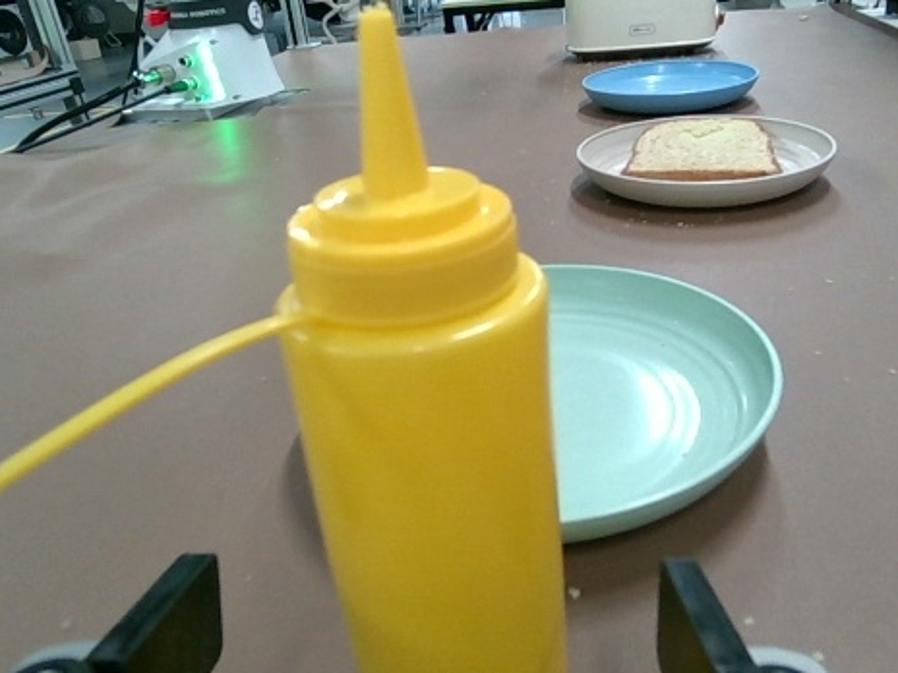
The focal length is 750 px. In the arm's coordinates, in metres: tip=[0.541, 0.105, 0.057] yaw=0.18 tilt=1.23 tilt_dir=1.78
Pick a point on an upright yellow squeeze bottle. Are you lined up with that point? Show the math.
Upright yellow squeeze bottle: pixel (436, 496)
Going straight down, the gripper lands at: (447, 576)
Offset right in the picture ~ 0.004 m
Offset up in the picture ~ -0.022 m (measured parallel to the ground, though from here the point appears above the landing spot)
Picture right, in the arm's axes = (cos(yaw), sin(yaw)) = (cos(0.18), sin(0.18)) = (0.984, 0.179)
Picture up, in the arm's axes = (-sin(yaw), cos(yaw)) = (-0.179, 0.984)
Move = offset right * picture right + offset up * picture up = 0.004 * (0.984, 0.179) + (-0.022) * (-0.179, 0.984) = (0.008, -0.021) m
New position = tip + move = (0.541, 0.105) + (0.008, -0.021) = (0.549, 0.084) m
Distance to move = sqrt(0.008**2 + (-0.021)**2) = 0.022 m
Lined up (within 0.02 m)? 0.022 >= 0.02, so no
